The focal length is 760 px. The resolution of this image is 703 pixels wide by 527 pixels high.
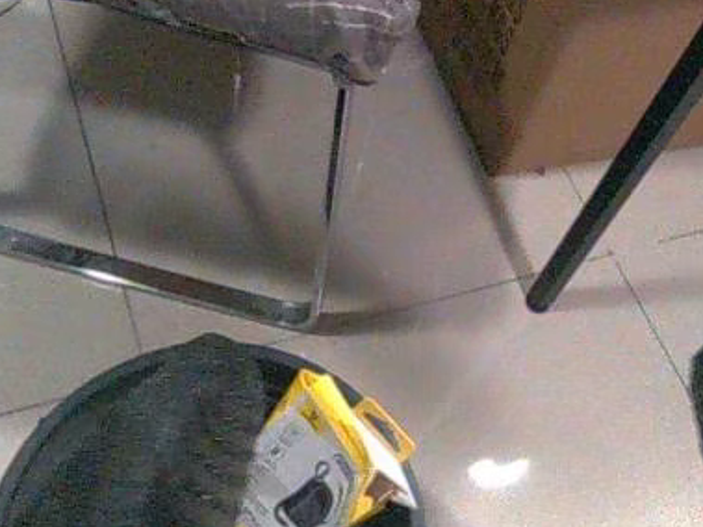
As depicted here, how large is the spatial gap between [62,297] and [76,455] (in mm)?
702

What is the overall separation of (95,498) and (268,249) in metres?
0.728

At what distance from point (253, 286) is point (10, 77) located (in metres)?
0.353

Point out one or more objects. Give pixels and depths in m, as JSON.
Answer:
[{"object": "yellow package", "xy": [301, 481], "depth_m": 0.481}]

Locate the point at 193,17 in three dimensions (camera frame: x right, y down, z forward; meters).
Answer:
(-0.086, -0.134, 0.431)

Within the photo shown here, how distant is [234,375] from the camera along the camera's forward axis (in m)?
0.092

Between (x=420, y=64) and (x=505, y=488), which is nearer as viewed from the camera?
(x=505, y=488)

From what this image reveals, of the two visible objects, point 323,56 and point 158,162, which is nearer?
point 323,56

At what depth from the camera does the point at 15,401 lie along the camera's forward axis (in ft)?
2.242

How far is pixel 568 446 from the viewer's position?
0.730 meters

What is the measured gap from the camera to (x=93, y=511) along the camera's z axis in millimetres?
66

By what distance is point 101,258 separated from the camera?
0.754 m

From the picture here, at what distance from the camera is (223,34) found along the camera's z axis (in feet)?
1.452

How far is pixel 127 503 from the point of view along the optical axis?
6.9 centimetres

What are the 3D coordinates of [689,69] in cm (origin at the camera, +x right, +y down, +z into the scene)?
(24.1, -13.8, 52.7)

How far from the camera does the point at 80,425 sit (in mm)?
457

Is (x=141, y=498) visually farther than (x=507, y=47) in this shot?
No

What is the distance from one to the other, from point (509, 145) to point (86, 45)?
1.589ft
